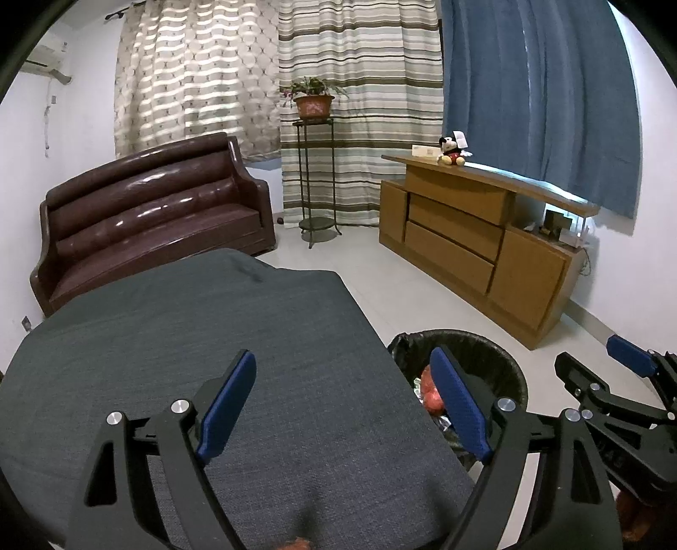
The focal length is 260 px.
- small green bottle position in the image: Can't see any small green bottle.
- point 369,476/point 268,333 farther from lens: Point 268,333.
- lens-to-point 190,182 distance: 6 feet.
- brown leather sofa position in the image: 148,220
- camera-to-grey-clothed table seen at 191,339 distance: 1 foot.
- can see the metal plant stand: YES.
